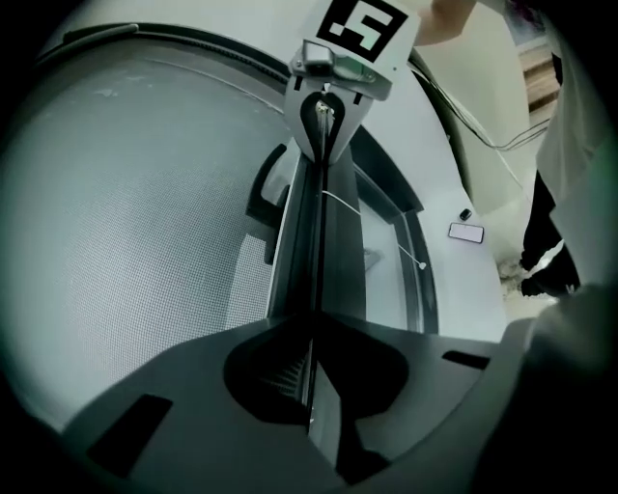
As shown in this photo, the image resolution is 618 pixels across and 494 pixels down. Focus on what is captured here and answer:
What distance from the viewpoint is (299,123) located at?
0.454 feet

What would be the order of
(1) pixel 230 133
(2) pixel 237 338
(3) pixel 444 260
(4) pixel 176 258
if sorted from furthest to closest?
(3) pixel 444 260 → (1) pixel 230 133 → (4) pixel 176 258 → (2) pixel 237 338

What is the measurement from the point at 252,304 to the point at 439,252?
2.713ft

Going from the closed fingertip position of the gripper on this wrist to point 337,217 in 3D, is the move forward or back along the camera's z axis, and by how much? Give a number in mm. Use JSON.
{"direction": "forward", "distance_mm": 55}

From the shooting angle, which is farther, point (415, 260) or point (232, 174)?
point (415, 260)

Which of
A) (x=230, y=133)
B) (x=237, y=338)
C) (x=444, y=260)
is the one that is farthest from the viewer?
(x=444, y=260)

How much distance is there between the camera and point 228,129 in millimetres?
213

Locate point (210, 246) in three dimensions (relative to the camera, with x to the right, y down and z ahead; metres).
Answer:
(-0.119, 0.001, 0.155)

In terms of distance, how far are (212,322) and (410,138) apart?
0.732 metres

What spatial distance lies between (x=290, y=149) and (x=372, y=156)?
353 mm

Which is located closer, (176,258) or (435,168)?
(176,258)

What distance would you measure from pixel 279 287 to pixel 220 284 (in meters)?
0.086

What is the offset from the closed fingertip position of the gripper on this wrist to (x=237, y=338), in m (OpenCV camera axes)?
(-0.042, -0.010, -0.052)

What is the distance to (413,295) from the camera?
58.1 cm

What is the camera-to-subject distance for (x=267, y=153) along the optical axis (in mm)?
256

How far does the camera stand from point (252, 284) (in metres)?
0.171

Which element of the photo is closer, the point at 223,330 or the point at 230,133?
the point at 223,330

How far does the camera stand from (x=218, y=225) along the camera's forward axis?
16.8 cm

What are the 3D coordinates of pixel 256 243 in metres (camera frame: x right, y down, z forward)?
(-0.072, -0.002, 0.191)

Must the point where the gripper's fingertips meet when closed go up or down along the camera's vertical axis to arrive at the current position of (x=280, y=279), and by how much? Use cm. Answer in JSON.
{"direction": "up", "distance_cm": 2.5}

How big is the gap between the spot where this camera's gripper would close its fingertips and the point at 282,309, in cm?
3.0

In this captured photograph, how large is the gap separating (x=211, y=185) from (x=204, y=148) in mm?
78

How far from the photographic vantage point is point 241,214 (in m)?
0.191

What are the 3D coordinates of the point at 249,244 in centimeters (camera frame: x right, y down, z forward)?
(-8.0, -0.1, 18.6)

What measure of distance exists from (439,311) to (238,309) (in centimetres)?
76.3

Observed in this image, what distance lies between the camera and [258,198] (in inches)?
6.78

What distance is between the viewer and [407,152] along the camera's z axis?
0.463m
